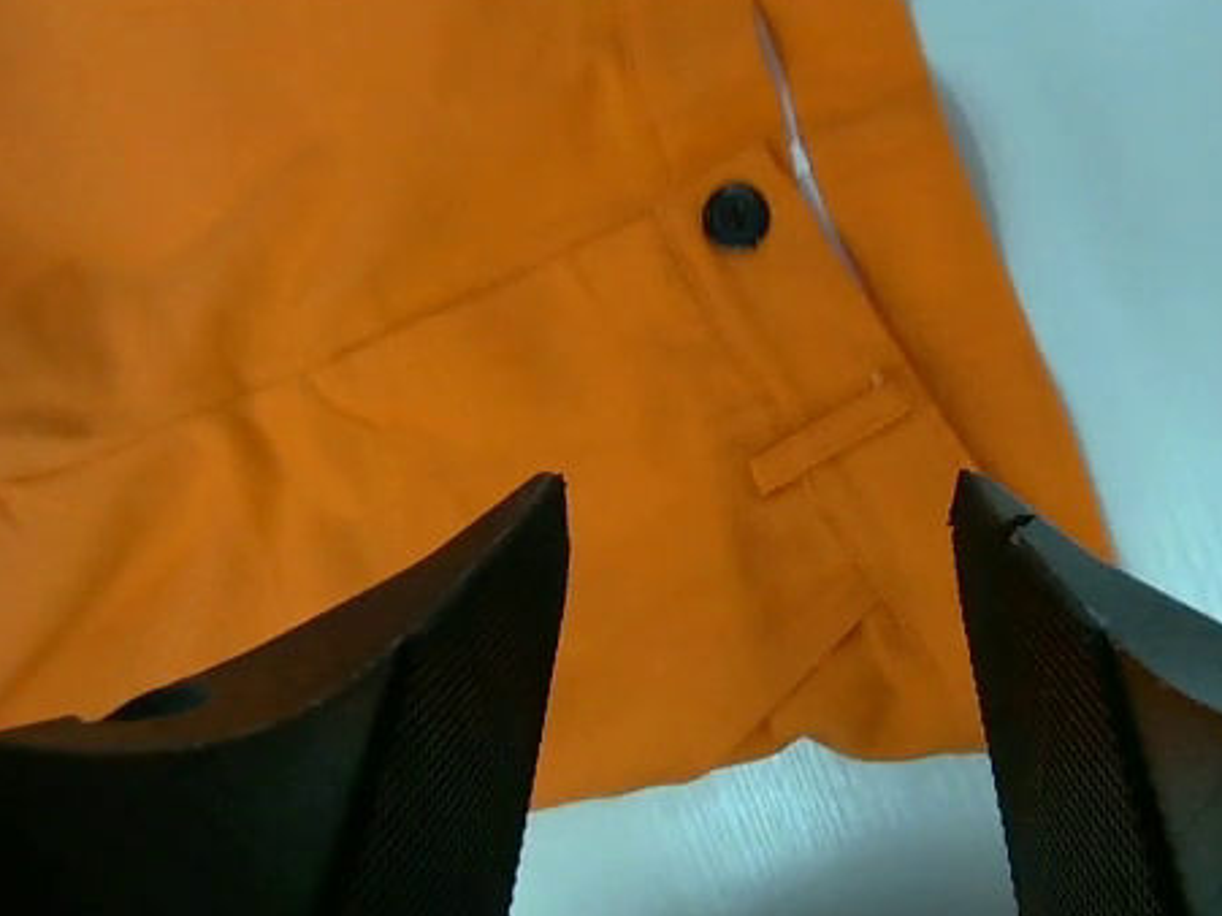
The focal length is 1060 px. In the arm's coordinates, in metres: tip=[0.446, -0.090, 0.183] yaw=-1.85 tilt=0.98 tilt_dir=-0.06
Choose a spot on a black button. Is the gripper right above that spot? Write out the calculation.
Black button: at (735, 215)
Going straight down, the gripper lands at: (930, 469)
Error right in the picture ≈ -0.056 m
Error up in the picture ≈ 0.075 m
Picture right, in the arm's axes = (cos(yaw), sin(yaw)) = (cos(-1.85), sin(-1.85)) = (-0.276, -0.961)
Picture up, in the arm's axes = (-sin(yaw), cos(yaw)) = (0.961, -0.276)
Move = error right · picture right + error up · picture up = -0.056 · (-0.276, -0.961) + 0.075 · (0.961, -0.276) = (0.088, 0.033) m
New position = tip + move = (0.446, -0.090) + (0.088, 0.033) = (0.534, -0.057) m
Distance to move = √(0.088² + 0.033²) = 0.094 m
Lined up (within 0.02 m)? 0.094 ≥ 0.02, so no
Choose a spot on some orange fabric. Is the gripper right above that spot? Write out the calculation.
Orange fabric: at (337, 79)
Going straight down, the gripper lands at: (930, 469)
Error right in the picture ≈ -0.199 m
Error up in the picture ≈ 0.133 m
Picture right, in the arm's axes = (cos(yaw), sin(yaw)) = (cos(-1.85), sin(-1.85)) = (-0.276, -0.961)
Picture up, in the arm's axes = (-sin(yaw), cos(yaw)) = (0.961, -0.276)
Move = error right · picture right + error up · picture up = -0.199 · (-0.276, -0.961) + 0.133 · (0.961, -0.276) = (0.183, 0.155) m
New position = tip + move = (0.446, -0.090) + (0.183, 0.155) = (0.629, 0.065) m
Distance to move = √(0.183² + 0.155²) = 0.240 m
Lined up (within 0.02 m)? 0.240 ≥ 0.02, so no
